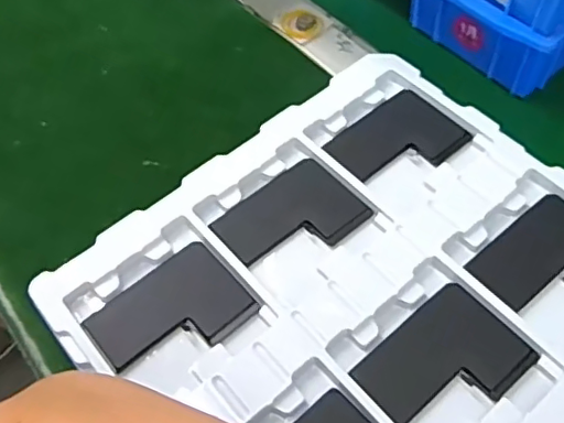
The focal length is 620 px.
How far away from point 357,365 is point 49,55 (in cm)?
37.5

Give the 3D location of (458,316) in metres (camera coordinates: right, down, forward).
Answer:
(0.107, 0.064, 0.378)

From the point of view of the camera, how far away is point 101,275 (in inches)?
15.51

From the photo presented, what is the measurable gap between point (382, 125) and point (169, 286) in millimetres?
197

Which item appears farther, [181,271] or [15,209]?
[15,209]

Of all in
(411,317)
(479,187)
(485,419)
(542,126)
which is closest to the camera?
(485,419)

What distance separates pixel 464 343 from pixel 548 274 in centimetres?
7.4

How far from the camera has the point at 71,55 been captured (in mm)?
530

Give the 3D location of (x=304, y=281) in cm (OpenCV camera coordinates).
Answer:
(1.4, 4.4, 38.8)

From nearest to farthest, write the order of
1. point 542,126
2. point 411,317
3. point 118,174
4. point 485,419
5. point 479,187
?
1. point 485,419
2. point 411,317
3. point 479,187
4. point 118,174
5. point 542,126

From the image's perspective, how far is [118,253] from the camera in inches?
15.78

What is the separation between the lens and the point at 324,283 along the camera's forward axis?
387 millimetres

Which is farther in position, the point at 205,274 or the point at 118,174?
the point at 118,174

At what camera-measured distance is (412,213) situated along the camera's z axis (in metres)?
0.41

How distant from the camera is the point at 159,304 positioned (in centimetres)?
38.8

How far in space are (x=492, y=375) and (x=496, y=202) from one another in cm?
11.6

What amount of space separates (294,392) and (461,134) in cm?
22.5

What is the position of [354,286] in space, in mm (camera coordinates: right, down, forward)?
(45, 47, 383)

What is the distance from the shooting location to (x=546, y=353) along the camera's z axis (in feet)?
1.18

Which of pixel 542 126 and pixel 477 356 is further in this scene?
pixel 542 126

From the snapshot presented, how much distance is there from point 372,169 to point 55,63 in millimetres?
288

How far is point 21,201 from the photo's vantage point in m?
0.46

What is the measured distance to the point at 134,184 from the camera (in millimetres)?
458
